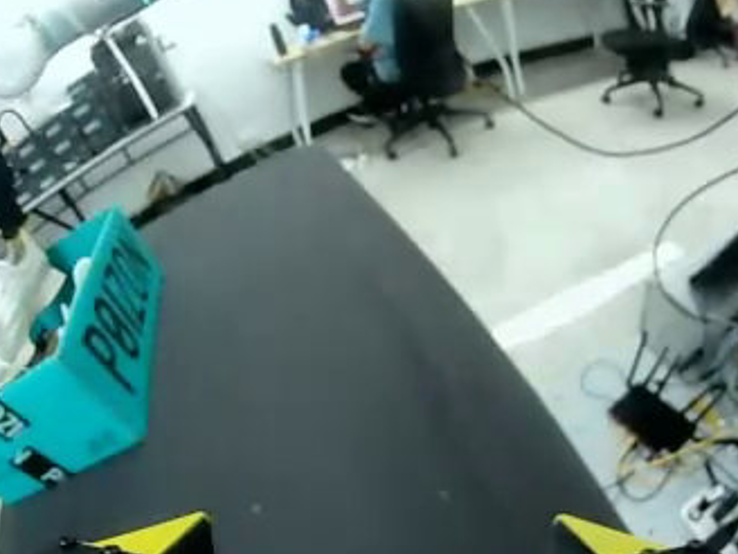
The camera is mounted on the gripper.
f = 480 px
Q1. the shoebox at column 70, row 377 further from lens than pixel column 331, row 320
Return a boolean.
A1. False

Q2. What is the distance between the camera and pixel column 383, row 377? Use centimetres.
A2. 46.0 centimetres

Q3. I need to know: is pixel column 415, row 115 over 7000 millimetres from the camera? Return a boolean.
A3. False

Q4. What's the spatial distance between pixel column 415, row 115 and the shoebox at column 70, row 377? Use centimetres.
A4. 267.3 centimetres

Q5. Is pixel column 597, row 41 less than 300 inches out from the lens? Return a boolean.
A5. True

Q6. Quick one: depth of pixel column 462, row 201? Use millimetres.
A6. 2141 millimetres

